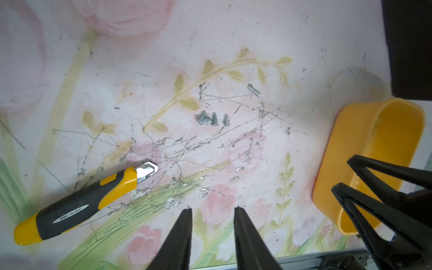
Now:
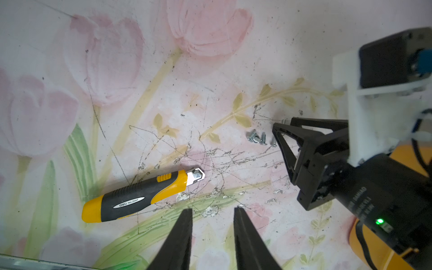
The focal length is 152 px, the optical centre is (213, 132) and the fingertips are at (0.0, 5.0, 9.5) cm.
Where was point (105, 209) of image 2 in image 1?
[42, 226]
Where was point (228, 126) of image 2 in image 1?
[173, 112]
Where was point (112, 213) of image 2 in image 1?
[52, 228]
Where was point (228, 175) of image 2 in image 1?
[184, 162]
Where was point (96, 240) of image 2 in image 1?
[49, 258]
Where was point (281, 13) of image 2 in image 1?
out of view
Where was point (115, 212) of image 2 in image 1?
[56, 227]
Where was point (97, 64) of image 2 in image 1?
out of view
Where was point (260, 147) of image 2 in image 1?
[213, 128]
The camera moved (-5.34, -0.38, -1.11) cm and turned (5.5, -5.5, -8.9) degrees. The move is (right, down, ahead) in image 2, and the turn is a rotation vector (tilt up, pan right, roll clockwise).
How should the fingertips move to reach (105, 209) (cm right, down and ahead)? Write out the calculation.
In image 1: (42, 226)
Lens distortion: small
Without the rotation = (42, 226) rotated by (-5.5, 5.5, 8.9) degrees = (52, 210)
Shift in x = 52 - 105 = -53 px
Pixels from centre = 52 - 213 = -161 px
Depth = (focal length * move right - pixels from centre * move ahead) / shift = (152 * (-5.34) - (-161) * (-1.11)) / (-53) = (-811.68 - 178.71) / (-53) = -990.39 / (-53) = 18.7 cm
Right of the camera ≈ -13.3 cm
Down from the camera ≈ 8.9 cm
Offset = (right, down, depth) - fingertips = (-13.3, 8.9, 18.7) - (0.0, 5.0, 9.5) = (-13.3, 3.9, 9.2) cm
If I closed now, would that point be between the fingertips? no
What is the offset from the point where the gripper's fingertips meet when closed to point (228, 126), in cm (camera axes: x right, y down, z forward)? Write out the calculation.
In image 1: (173, 112)
Lens distortion: small
Without the rotation = (173, 112) rotated by (-5.5, 5.5, 8.9) degrees = (191, 122)
Shift in x = 191 - 228 = -37 px
Pixels from centre = 191 - 213 = -22 px
Depth = (focal length * move right - pixels from centre * move ahead) / shift = (152 * (-5.34) - (-22) * (-1.11)) / (-37) = (-811.68 - 24.42) / (-37) = -836.1 / (-37) = 22.6 cm
Right of the camera = (x - centre x) * depth / focal length = (228 - 213) * 22.6 / 152 = 2.2 cm
Down from the camera = (y - centre y) * depth / focal length = (126 - 132) * 22.6 / 152 = -0.9 cm
Offset = (right, down, depth) - fingertips = (2.2, -0.9, 22.6) - (0.0, 5.0, 9.5) = (2.2, -5.9, 13.1) cm
If I closed now, would that point be between the fingertips? no
